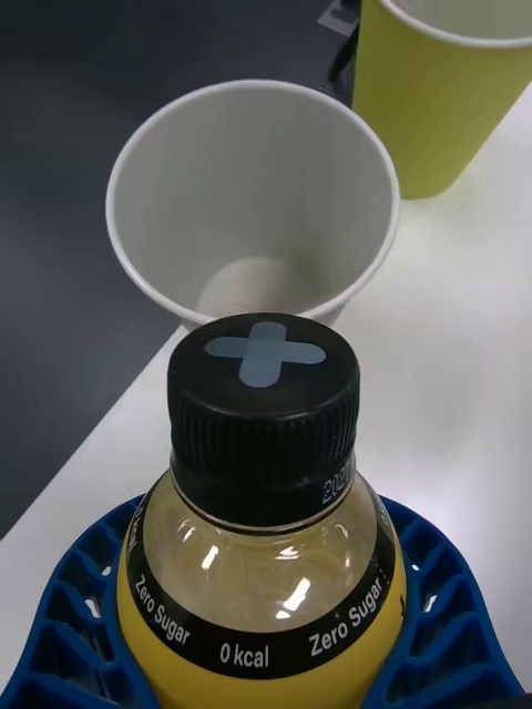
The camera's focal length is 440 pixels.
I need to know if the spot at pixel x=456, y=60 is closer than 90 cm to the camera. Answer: yep
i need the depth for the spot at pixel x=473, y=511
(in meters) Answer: 0.455 m
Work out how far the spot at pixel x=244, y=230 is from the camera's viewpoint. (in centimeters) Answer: 49.7 cm
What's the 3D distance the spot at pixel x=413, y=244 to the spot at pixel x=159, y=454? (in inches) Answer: 15.8 in
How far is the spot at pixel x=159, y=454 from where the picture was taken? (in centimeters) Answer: 48.0 cm
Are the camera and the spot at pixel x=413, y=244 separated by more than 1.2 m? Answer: nope
